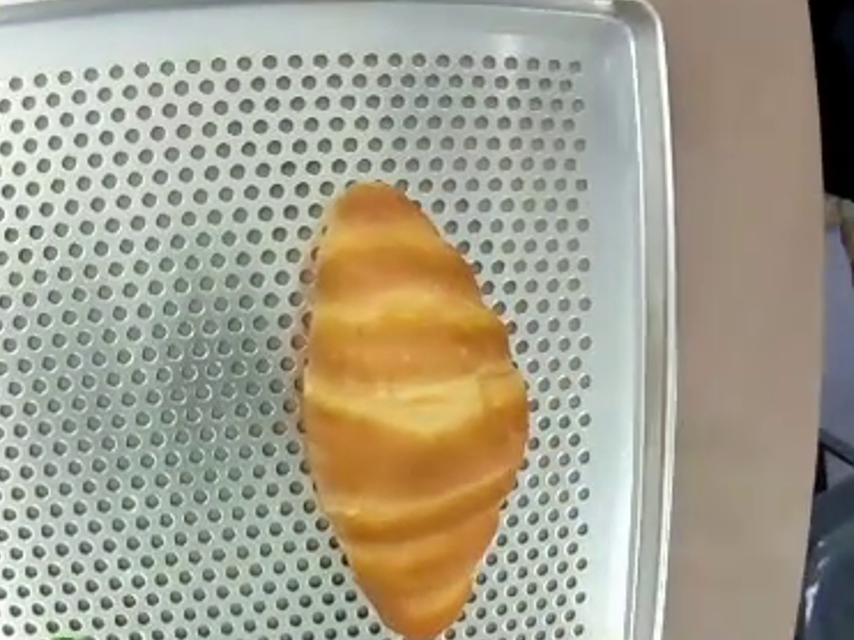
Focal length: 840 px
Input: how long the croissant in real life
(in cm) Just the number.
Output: 13.1
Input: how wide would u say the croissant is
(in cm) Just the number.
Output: 6.8
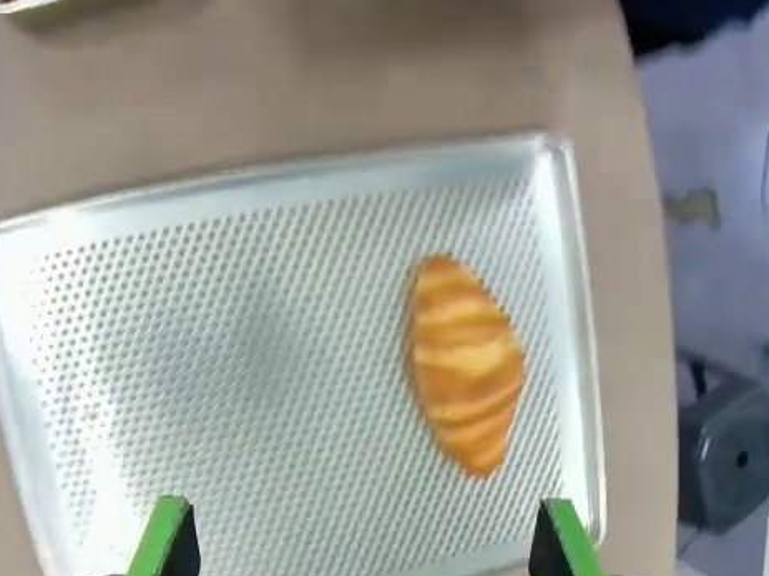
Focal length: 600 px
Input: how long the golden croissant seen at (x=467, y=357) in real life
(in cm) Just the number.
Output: 12.9
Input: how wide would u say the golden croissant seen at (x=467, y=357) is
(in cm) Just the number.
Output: 7.0
